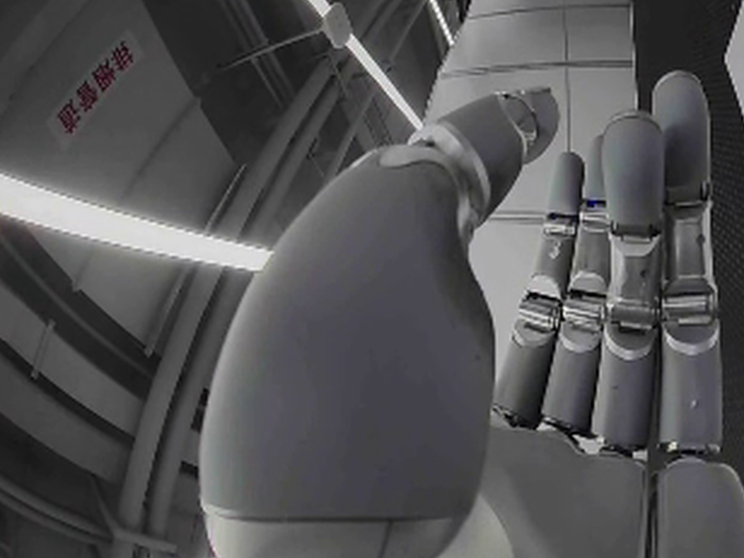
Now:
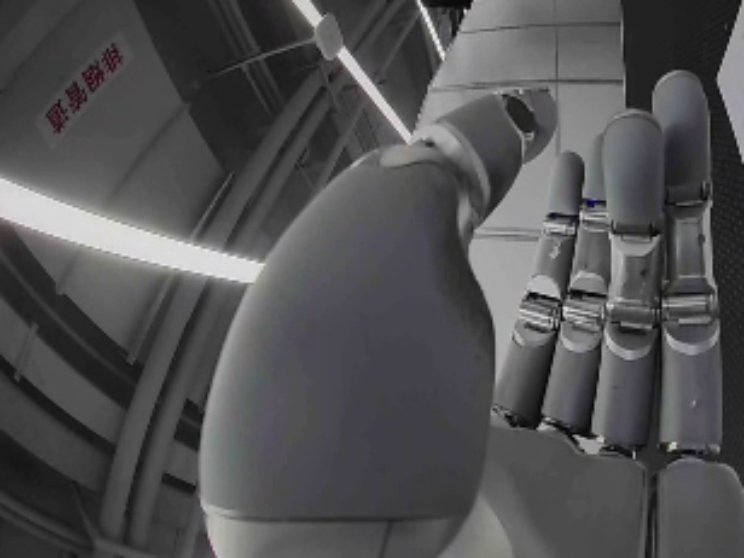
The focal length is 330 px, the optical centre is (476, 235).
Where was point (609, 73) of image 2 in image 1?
[620, 55]
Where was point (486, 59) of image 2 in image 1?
[495, 43]
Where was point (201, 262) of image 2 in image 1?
[216, 252]
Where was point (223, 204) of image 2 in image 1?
[236, 195]
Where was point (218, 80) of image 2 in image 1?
[228, 74]
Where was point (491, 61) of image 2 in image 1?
[500, 46]
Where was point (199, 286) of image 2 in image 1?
[214, 276]
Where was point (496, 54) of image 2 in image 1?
[505, 38]
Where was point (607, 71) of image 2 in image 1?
[617, 52]
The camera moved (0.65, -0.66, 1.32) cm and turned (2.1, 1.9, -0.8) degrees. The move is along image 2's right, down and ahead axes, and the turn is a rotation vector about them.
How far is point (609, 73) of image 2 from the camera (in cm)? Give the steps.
Same point in image 1: (620, 55)
Lens distortion: too large to triangulate
Depth by eye ≈ 187.4 cm
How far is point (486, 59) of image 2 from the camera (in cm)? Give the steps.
Same point in image 1: (495, 43)
Lens distortion: too large to triangulate
Depth by eye ≈ 231.4 cm
